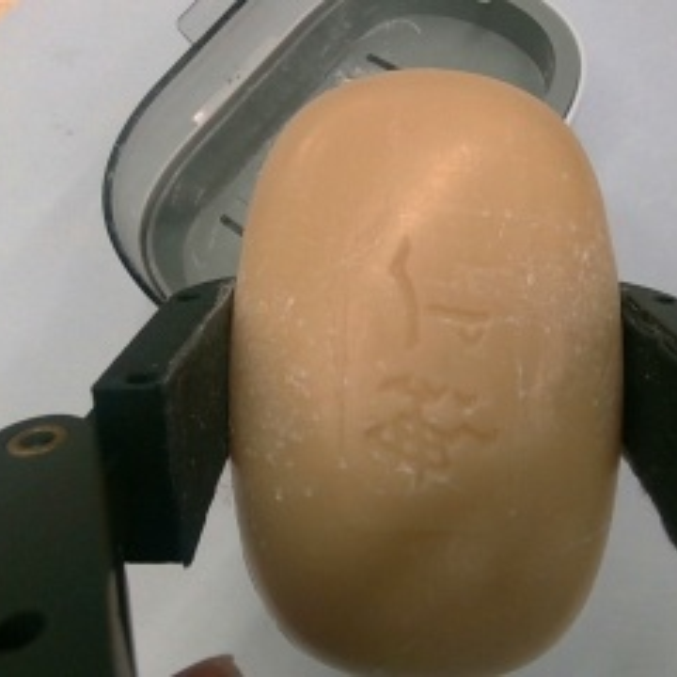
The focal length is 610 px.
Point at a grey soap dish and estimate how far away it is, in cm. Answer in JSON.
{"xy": [277, 49], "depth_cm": 15.8}
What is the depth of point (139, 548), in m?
0.08
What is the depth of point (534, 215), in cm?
8.6
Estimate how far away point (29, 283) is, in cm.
20.4
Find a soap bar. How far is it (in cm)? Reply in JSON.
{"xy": [427, 325], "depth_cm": 7.9}
